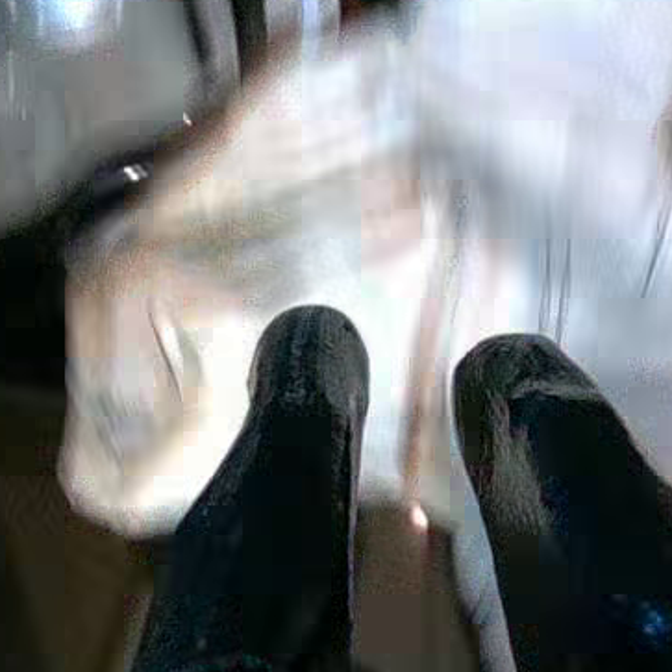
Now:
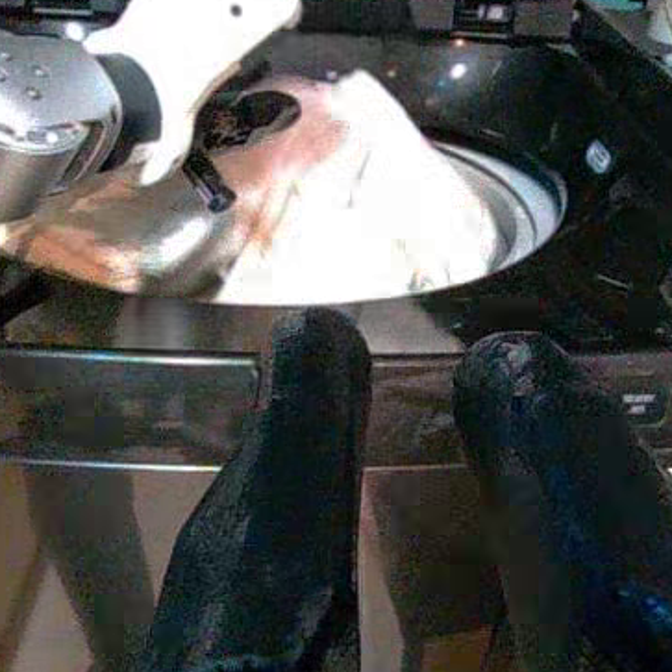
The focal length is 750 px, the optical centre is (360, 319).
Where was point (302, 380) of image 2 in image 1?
on the gripper
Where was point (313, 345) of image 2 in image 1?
on the gripper
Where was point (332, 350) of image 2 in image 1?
on the gripper
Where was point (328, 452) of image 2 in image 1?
on the gripper
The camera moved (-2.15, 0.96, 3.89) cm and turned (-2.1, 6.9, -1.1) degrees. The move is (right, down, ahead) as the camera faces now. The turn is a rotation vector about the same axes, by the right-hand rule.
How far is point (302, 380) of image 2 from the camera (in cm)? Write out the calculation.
In image 1: it moves with the camera, so can't triangulate
Depth ≈ 8.4 cm
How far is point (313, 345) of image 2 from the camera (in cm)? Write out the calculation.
In image 1: it moves with the camera, so can't triangulate
Depth ≈ 9.2 cm
